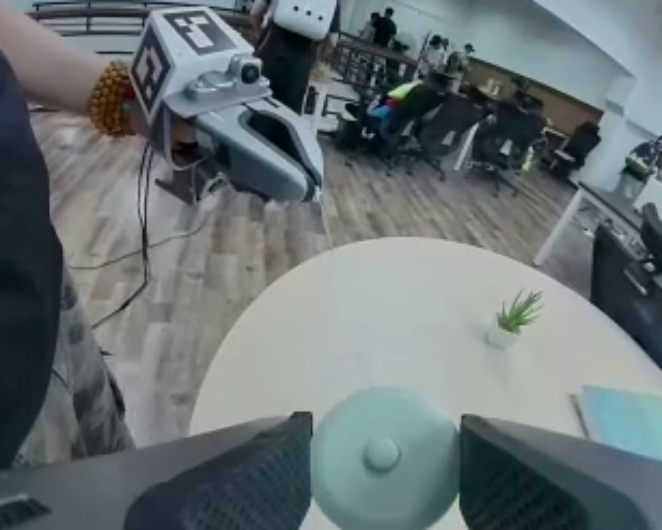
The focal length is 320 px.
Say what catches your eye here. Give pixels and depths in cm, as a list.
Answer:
- tape measure (382, 459): 9.2 cm

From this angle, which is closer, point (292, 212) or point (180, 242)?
point (180, 242)

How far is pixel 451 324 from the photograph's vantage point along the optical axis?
0.571 meters

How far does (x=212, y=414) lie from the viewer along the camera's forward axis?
0.372 m

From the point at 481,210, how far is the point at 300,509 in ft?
10.961

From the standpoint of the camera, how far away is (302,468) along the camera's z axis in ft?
0.311

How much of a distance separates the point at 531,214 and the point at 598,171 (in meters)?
2.367

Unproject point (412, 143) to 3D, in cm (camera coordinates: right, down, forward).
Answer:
(84.2, -129.7, 325.3)

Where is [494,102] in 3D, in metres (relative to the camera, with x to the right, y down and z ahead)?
(1.375, -1.424, 2.413)

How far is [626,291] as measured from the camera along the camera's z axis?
2.223 feet

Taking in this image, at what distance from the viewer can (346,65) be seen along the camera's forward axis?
4.174 meters

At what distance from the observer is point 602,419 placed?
1.294 feet

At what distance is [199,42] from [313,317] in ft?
1.322

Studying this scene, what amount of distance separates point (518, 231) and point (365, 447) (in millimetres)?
3286

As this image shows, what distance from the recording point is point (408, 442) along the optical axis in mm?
94

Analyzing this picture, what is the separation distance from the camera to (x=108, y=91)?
25.8 cm

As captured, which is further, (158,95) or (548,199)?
(548,199)

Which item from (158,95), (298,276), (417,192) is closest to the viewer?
(158,95)
